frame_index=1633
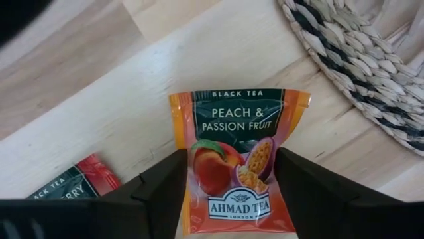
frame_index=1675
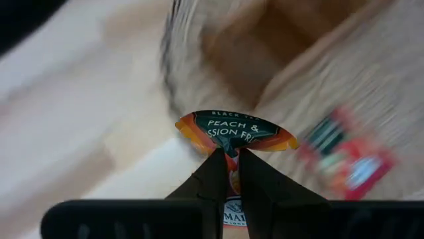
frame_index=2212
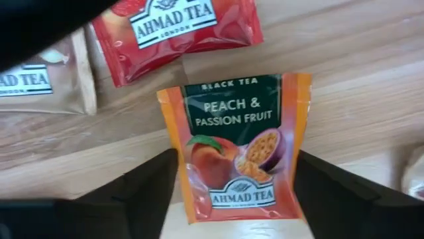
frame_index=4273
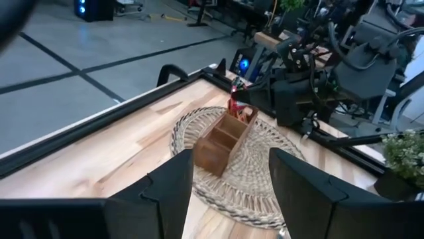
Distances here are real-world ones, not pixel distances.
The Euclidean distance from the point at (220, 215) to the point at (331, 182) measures 13.8 inches.
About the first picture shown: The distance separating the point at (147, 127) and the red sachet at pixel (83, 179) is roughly 1.6 inches.
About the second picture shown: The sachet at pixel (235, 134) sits 4.1 inches from the camera.
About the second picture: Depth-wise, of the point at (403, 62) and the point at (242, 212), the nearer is the point at (242, 212).
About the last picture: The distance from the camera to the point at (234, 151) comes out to 18.8 inches.
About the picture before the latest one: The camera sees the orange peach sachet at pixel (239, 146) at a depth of 3.8 inches.
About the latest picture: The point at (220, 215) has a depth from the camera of 15.1 inches.
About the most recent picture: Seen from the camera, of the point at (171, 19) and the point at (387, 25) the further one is the point at (171, 19).
